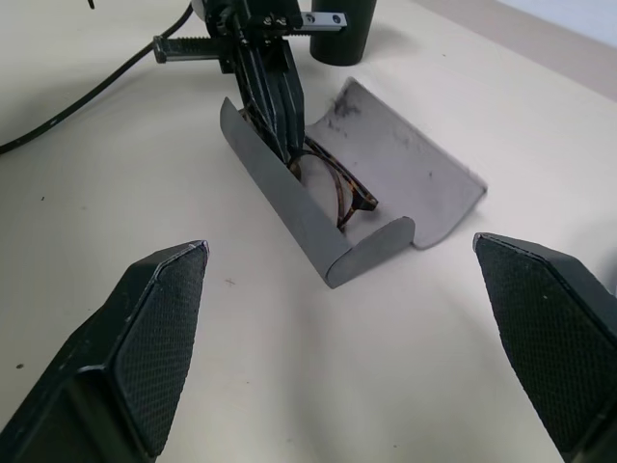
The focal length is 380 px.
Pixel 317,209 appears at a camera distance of twenty centimetres.
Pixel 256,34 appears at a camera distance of twenty-four centimetres.
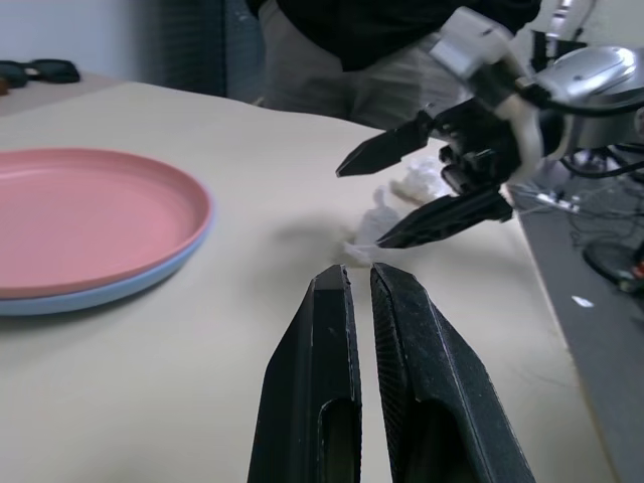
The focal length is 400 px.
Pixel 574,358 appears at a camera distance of twenty-six centimetres.
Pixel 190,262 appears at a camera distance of twenty-eight centimetres.
